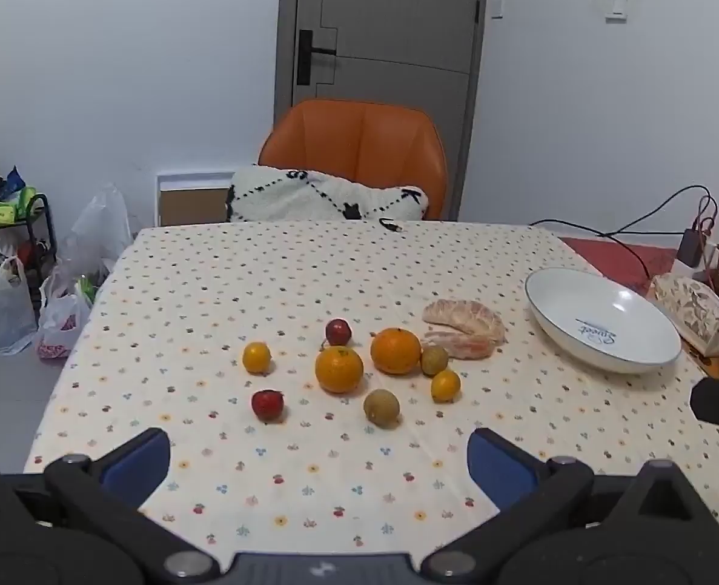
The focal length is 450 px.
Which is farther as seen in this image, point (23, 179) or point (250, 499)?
point (23, 179)

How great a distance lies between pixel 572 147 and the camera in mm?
1343

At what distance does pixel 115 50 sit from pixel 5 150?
66.3cm

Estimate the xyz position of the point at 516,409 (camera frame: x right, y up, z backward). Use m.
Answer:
(0.139, -0.100, -0.368)

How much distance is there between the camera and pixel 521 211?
167.2 cm

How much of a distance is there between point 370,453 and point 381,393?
48 millimetres

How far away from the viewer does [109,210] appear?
1.485m

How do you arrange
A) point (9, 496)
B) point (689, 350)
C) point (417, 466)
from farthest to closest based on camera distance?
point (689, 350) > point (417, 466) > point (9, 496)

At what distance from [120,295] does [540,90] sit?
5.167 feet

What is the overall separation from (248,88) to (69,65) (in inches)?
30.50

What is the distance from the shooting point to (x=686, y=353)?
0.468 m

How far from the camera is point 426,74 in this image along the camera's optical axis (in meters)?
1.818

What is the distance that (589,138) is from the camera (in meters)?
1.259

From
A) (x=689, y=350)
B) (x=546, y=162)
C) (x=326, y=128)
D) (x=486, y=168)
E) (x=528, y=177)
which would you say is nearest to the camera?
(x=689, y=350)

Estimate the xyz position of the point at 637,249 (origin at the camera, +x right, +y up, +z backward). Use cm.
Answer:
(60.1, 10.2, -83.6)

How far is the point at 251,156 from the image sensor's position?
1813 mm

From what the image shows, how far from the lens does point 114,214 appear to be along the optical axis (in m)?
1.494

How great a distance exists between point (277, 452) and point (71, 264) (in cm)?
166.0

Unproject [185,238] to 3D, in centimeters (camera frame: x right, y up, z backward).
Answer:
(-25.2, 8.2, -62.0)

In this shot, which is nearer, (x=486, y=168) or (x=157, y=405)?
(x=157, y=405)

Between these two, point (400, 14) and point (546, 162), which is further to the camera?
point (400, 14)

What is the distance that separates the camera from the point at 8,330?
1.376m

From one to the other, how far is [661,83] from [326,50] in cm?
127.6
